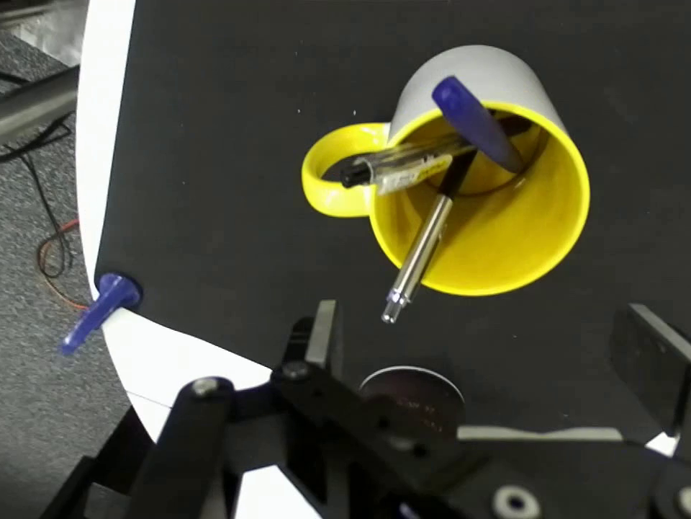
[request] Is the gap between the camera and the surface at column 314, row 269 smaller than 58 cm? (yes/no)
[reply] yes
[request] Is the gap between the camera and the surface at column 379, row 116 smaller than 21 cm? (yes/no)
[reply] no
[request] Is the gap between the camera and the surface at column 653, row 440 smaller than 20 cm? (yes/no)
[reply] no
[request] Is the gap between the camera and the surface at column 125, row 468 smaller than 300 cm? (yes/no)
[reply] yes
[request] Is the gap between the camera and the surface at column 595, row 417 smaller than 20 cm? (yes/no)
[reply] no
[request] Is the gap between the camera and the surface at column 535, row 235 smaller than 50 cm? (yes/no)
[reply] yes
